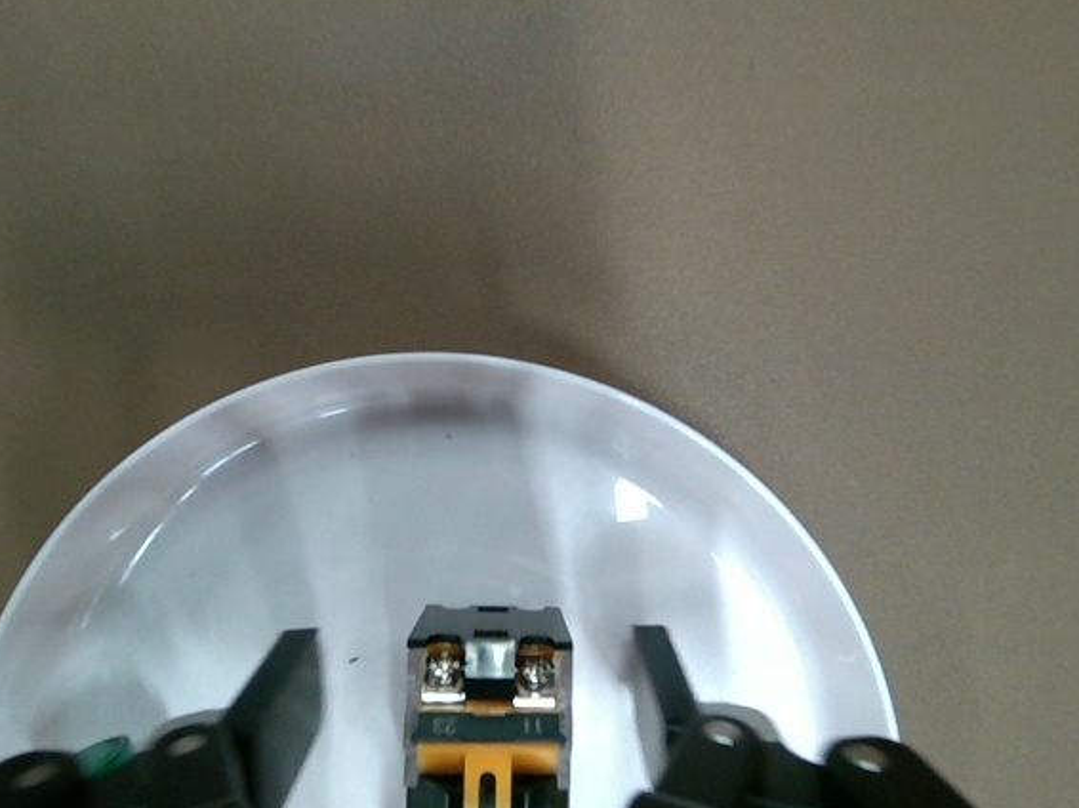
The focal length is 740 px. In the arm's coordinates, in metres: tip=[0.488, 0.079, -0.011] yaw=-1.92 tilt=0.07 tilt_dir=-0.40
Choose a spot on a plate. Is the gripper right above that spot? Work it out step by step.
Plate: at (351, 494)
Spot straight below the gripper: (474, 656)
Offset right in the image ≈ -0.024 m
Offset up in the image ≈ 0.039 m
Image right, in the arm's axes = (cos(yaw), sin(yaw)) = (cos(-1.92), sin(-1.92)) = (-0.342, -0.940)
Image up, in the arm's axes = (-sin(yaw), cos(yaw)) = (0.940, -0.342)
Move = offset right * image right + offset up * image up = -0.024 * (-0.342, -0.940) + 0.039 * (0.940, -0.342) = (0.045, 0.009) m
New position = tip + move = (0.488, 0.079) + (0.045, 0.009) = (0.533, 0.088) m
Distance to move = sqrt(0.045^2 + 0.009^2) = 0.046 m
Lined up (within 0.02 m)? 0.046 >= 0.02, so no
